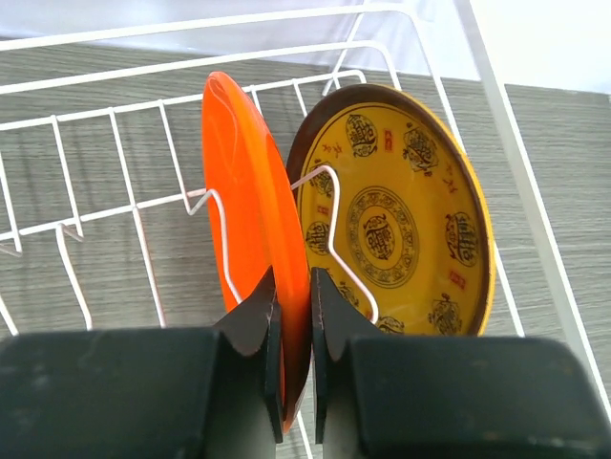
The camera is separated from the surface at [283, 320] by 4 in.
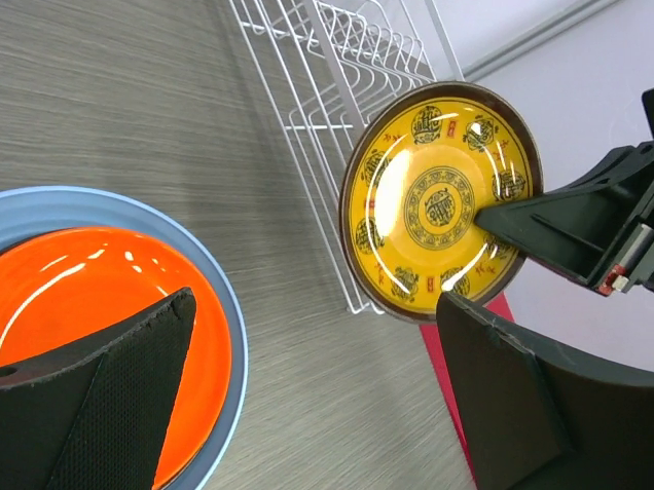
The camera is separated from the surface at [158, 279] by 10 in.
